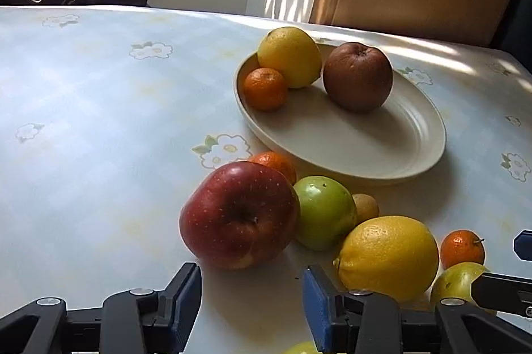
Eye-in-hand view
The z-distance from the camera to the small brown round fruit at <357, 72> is 358 millimeters.
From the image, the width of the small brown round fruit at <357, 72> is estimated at 65 millimeters.
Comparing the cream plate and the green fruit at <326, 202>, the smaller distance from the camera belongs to the green fruit.
